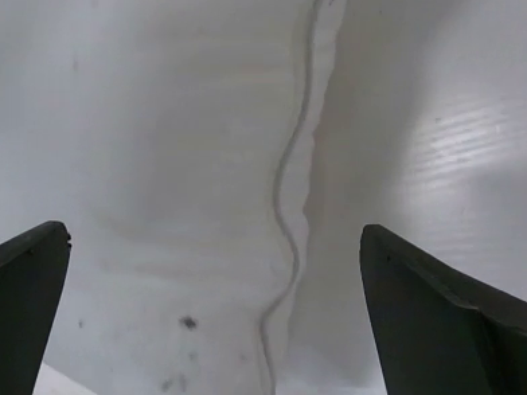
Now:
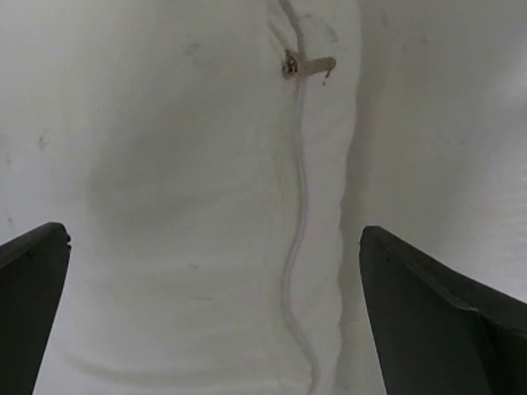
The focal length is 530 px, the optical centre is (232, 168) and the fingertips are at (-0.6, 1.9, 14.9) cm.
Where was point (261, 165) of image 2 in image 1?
[289, 52]
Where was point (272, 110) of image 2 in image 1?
[302, 7]
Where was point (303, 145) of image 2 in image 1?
[312, 50]
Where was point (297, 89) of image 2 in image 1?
out of view
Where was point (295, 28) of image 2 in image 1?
out of view
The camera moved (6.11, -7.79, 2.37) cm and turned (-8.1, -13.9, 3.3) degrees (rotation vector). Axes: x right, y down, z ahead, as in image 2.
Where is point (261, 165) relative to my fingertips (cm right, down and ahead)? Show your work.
Same point in image 1: (289, 52)
Lens distortion: small
Without the rotation = (289, 52) rotated by (8.1, 13.9, -3.3) degrees = (421, -47)
Parallax in y = -47 − 165 = -212 px
Pixels from centre = -47 − 168 = -215 px
Depth = (focal length × move down − pixels from centre × move ahead) ÷ parallax = (530 × (-7.79) − (-215) × 2.37) ÷ (-212) = (-4128.7 − (-509.55)) ÷ (-212) = -3619.15 ÷ (-212) = 17.1 cm
Right of the camera = (x − centre x) × depth ÷ focal length = (261 − 232) × 17.1 ÷ 530 = 0.9 cm
Down from the camera = (y − centre y) × depth ÷ focal length = (165 − 168) × 17.1 ÷ 530 = -0.1 cm
From the fingertips = (right, down, depth) − fingertips = (0.9, -0.1, 17.1) − (-0.6, 1.9, 14.9) = (1.5, -2.0, 2.2) cm
Is that point where the fingertips would close? no
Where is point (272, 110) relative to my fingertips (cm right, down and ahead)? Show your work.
Same point in image 1: (302, 7)
Lens distortion: small
Without the rotation = (302, 7) rotated by (8.1, 13.9, -3.3) degrees = (435, -102)
Parallax in y = -102 − 110 = -212 px
Pixels from centre = -102 − 168 = -270 px
Depth = (focal length × move down − pixels from centre × move ahead) ÷ parallax = (530 × (-7.79) − (-270) × 2.37) ÷ (-212) = (-4128.7 − (-639.9)) ÷ (-212) = -3488.8 ÷ (-212) = 16.5 cm
Right of the camera = (x − centre x) × depth ÷ focal length = (272 − 232) × 16.5 ÷ 530 = 1.2 cm
Down from the camera = (y − centre y) × depth ÷ focal length = (110 − 168) × 16.5 ÷ 530 = -1.8 cm
From the fingertips = (right, down, depth) − fingertips = (1.2, -1.8, 16.5) − (-0.6, 1.9, 14.9) = (1.8, -3.7, 1.6) cm
Is that point where the fingertips would close? no
